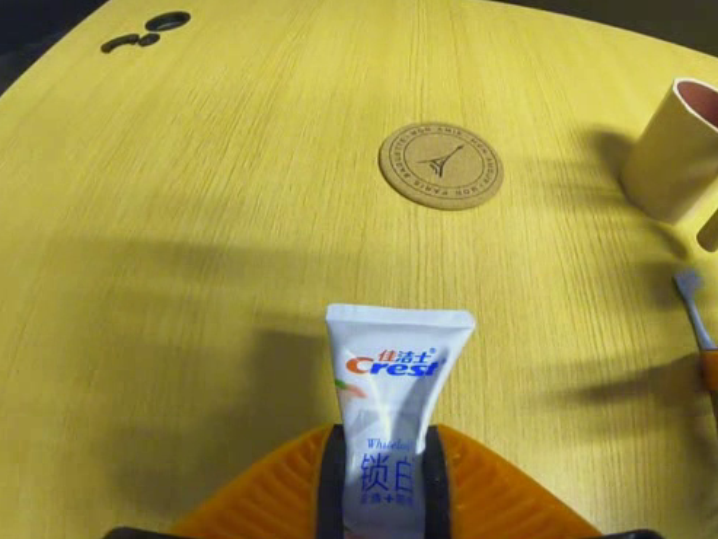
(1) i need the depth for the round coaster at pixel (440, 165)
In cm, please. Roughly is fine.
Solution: 33 centimeters.
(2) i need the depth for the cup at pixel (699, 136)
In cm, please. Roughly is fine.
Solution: 26 centimeters.
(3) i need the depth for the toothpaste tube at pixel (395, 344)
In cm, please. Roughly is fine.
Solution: 14 centimeters.
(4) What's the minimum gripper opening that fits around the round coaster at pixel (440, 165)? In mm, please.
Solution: 90 millimeters.
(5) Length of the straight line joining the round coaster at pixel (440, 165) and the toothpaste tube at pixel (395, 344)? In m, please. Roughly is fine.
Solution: 0.22 meters.
